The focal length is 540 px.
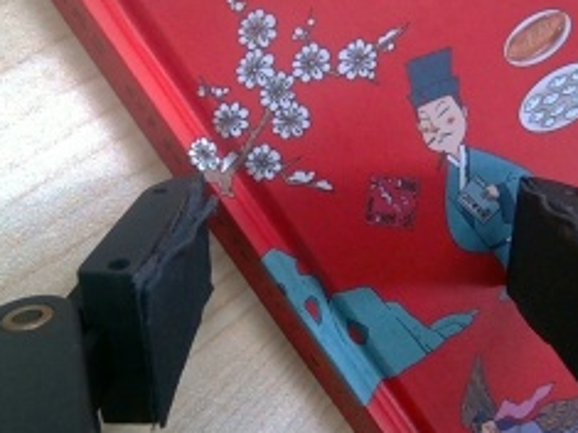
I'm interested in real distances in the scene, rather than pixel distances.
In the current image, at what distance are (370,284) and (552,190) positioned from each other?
0.035 m

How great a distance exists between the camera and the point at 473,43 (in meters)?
0.090

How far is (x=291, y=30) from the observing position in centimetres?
9.2

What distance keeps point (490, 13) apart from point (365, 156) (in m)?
0.032

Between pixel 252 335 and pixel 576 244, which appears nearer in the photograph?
pixel 576 244

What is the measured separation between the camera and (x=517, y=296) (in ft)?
0.293

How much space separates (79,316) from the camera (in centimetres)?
6.4

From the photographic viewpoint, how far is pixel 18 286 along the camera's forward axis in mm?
90

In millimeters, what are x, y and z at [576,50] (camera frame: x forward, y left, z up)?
(89, -50, 29)

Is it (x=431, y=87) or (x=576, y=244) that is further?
(x=431, y=87)

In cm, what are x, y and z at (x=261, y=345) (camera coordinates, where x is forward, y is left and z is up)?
(11.2, 0.5, -2.7)

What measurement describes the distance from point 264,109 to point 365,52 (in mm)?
20

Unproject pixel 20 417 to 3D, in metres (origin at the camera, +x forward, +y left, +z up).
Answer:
(0.048, 0.023, -0.018)

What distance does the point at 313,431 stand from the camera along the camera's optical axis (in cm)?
11.3

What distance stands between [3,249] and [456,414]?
87 mm

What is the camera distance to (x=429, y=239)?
0.317 ft

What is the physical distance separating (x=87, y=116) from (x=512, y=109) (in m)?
0.079

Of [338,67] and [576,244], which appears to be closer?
[576,244]

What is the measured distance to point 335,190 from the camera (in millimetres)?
96

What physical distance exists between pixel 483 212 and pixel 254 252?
0.042 metres

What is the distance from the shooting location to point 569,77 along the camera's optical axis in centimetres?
9.0
